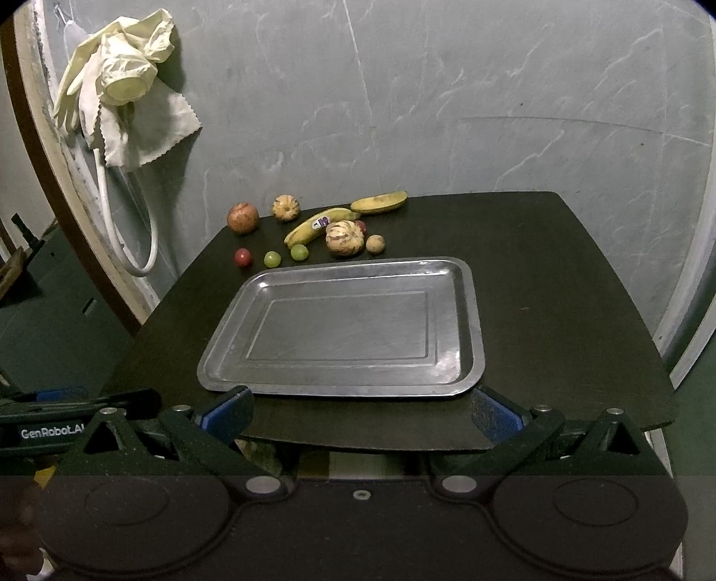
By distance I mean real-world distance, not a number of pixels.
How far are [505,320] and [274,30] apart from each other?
0.609 metres

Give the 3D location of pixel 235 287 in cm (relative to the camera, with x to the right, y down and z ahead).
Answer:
(-19.2, -2.5, 46.3)

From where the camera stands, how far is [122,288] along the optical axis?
693 mm

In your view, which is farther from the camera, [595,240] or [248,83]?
[595,240]

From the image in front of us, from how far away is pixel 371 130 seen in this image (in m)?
0.544

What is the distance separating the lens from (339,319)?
372mm

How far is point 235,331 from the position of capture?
0.382 m

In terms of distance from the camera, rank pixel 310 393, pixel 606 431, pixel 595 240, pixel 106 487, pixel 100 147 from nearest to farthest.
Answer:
pixel 106 487
pixel 606 431
pixel 310 393
pixel 100 147
pixel 595 240

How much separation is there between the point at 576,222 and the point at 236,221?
596 mm

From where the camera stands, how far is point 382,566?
36mm

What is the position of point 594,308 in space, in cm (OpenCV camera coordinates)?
(23.4, 0.4, 29.1)

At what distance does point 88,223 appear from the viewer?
0.531m

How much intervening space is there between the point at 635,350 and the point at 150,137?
83.0cm

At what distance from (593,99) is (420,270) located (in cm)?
47.2

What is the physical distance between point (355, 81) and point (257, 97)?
0.190m

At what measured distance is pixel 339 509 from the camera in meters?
0.048

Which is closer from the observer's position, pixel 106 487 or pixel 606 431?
pixel 106 487

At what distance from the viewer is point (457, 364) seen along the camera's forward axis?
29.3cm

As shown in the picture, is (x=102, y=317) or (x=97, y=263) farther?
(x=102, y=317)

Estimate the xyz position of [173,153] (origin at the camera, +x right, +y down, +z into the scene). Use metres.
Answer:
(-0.438, -0.343, 0.614)

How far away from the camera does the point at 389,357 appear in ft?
1.037

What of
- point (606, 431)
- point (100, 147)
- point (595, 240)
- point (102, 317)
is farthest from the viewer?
point (102, 317)

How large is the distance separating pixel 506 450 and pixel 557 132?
24.15 inches
